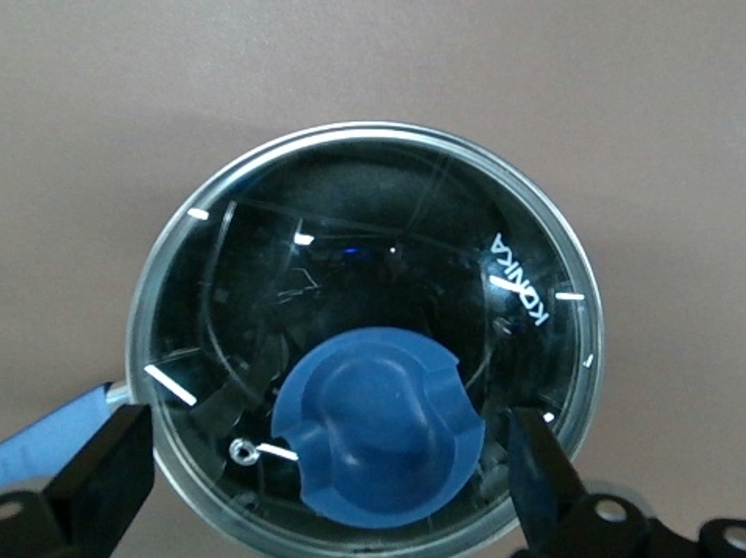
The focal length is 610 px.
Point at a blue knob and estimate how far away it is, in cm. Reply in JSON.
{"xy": [375, 426], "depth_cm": 17.4}
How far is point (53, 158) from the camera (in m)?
0.286
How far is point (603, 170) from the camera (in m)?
0.305
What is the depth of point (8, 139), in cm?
28.3
